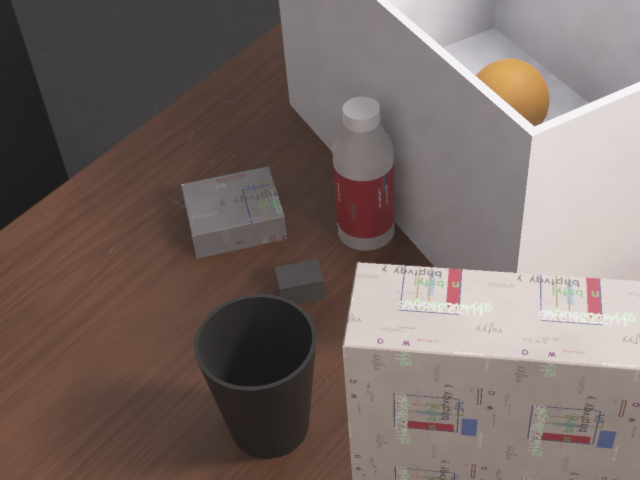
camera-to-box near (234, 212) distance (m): 0.889
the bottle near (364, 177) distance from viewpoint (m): 0.825
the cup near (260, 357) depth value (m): 0.755
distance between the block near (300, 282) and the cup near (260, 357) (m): 0.099
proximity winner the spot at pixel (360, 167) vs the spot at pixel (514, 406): spot at pixel (514, 406)
